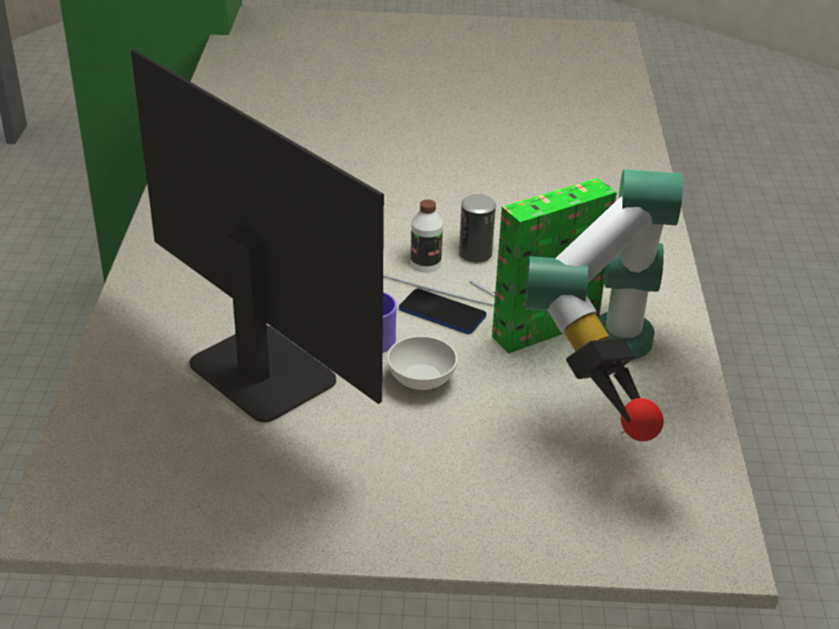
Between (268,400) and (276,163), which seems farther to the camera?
(268,400)

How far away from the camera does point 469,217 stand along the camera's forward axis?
2.31m

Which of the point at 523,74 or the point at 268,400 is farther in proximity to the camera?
the point at 523,74

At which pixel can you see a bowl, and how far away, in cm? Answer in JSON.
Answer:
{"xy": [422, 362], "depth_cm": 211.7}

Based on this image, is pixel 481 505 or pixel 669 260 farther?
pixel 669 260

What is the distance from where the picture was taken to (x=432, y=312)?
7.322 feet

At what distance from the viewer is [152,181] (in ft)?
6.88

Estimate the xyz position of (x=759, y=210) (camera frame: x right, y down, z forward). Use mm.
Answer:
(1194, -364, 4319)

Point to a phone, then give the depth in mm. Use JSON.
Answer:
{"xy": [442, 311], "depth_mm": 2234}

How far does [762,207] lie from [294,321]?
2.81 metres

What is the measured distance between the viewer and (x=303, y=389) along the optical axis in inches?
80.60

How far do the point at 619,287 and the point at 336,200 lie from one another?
597mm

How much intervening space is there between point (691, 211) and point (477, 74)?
1.52 meters

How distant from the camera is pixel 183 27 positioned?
10.435 feet

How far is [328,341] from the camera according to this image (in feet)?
6.18

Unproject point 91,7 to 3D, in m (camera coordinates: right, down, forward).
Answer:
(-0.844, -0.789, 3.158)

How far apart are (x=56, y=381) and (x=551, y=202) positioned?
194.7 centimetres

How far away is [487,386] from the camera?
2.08m

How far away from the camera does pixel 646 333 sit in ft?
7.06
